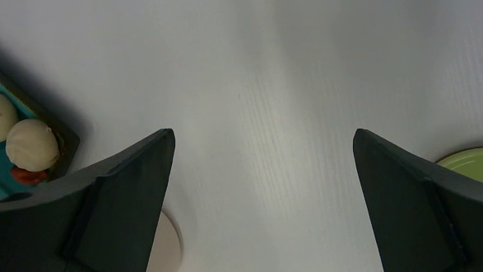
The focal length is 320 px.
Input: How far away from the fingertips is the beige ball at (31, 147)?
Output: approximately 0.306 m
